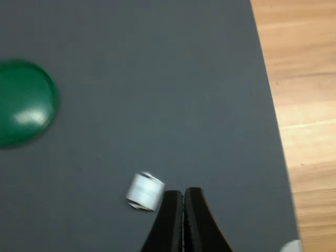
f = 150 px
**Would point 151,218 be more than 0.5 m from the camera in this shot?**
Nope

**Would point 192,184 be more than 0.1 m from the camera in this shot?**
Yep

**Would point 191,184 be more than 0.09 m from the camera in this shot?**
Yep

